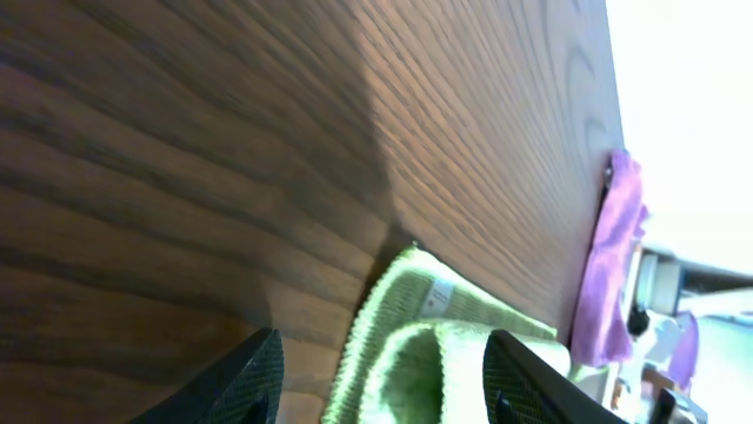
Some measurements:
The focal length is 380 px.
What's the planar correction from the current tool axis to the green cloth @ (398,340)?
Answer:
right: 0.8 centimetres, down: 3.3 centimetres
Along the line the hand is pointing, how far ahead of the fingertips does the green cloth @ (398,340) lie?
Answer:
approx. 3.6 centimetres
